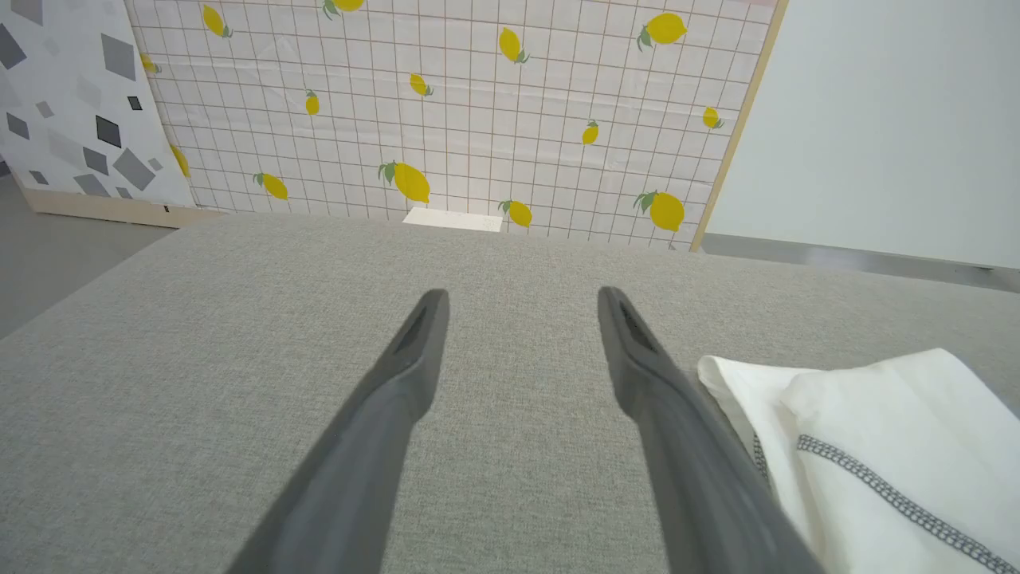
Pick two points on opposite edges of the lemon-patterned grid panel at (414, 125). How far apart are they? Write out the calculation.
Physical size ≈ 129.2 cm
Endpoints: (163, 125), (743, 125)
Apparent size = 743 − 163 = 580 px
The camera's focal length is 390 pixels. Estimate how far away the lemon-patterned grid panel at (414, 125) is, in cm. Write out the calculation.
Distance = focal length × physical size / apparent size = 390 × 129.2 / 580 = 86.9 cm
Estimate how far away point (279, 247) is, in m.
0.37
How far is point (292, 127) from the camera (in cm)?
87.1
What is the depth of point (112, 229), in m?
1.03
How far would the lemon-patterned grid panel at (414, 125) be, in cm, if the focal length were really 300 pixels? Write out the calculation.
Distance = focal length × physical size / apparent size = 300 × 129.2 / 580 = 66.8 cm
